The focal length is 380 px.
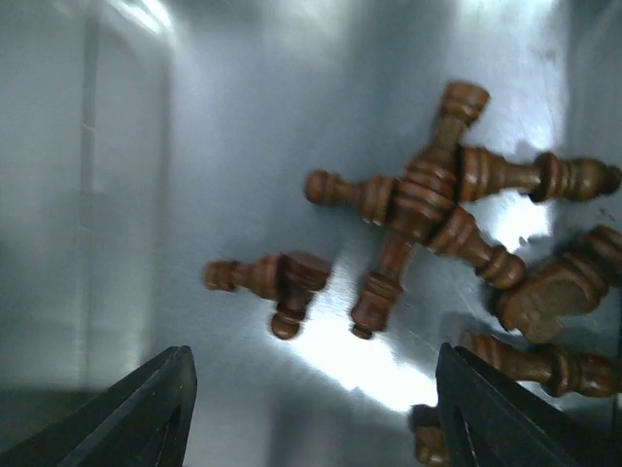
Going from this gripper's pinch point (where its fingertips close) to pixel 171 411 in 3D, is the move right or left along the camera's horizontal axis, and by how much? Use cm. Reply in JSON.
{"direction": "left", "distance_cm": 3.1}

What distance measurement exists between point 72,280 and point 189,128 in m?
0.078

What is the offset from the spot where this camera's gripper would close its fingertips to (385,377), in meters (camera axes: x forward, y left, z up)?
(0.033, -0.024, -0.014)

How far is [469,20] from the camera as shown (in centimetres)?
11.9

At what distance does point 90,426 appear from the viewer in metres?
0.057

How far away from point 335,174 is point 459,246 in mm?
45

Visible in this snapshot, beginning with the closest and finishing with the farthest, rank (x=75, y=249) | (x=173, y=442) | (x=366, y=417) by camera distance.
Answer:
1. (x=173, y=442)
2. (x=366, y=417)
3. (x=75, y=249)

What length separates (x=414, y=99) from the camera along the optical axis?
123 mm

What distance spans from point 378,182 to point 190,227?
70mm

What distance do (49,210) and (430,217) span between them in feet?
0.483

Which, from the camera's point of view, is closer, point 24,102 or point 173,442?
point 173,442

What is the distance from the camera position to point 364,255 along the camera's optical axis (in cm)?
12.8

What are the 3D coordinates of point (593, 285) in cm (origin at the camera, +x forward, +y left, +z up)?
(10.4, -7.8, -1.4)

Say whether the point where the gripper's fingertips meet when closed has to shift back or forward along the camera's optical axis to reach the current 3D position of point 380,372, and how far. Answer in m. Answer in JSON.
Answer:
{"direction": "forward", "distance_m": 0.034}

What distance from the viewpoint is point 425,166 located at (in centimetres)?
10.9

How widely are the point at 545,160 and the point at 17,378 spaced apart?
0.213 m

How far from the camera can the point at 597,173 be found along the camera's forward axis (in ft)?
0.358

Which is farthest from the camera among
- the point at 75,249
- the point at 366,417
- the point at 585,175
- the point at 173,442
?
the point at 75,249

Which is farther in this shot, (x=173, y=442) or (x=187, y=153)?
(x=187, y=153)

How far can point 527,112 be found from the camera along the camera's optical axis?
0.384 ft

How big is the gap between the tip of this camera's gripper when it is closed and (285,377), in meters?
0.044

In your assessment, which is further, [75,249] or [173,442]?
[75,249]

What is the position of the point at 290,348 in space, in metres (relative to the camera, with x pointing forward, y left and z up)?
(0.134, 0.007, -0.041)

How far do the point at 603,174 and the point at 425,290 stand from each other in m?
0.062

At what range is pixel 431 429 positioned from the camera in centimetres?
12.4

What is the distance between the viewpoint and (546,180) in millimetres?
109

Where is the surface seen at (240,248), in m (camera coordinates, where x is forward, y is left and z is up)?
(0.136, 0.025, -0.005)
